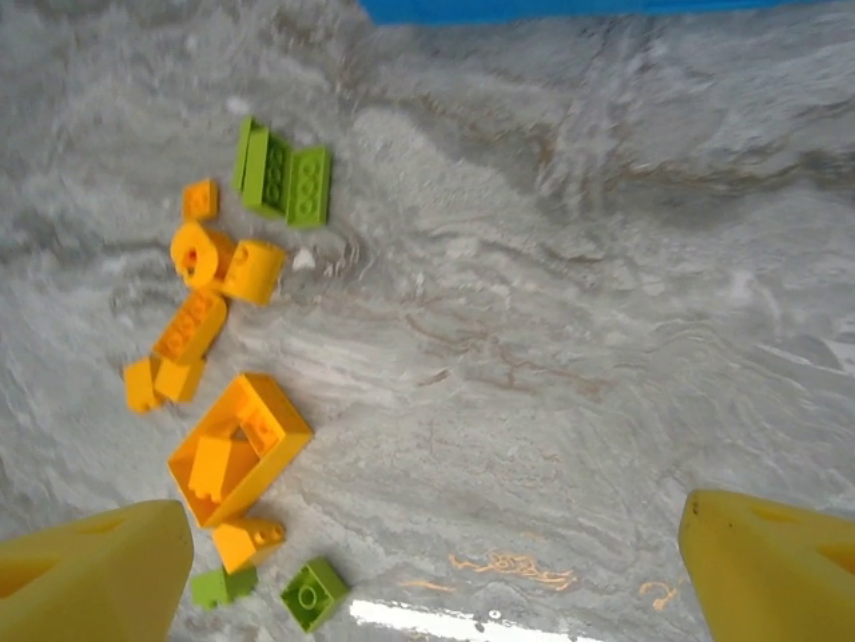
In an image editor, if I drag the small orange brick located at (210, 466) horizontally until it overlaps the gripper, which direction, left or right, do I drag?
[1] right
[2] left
1
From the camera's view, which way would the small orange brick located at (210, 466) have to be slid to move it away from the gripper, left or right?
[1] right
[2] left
2
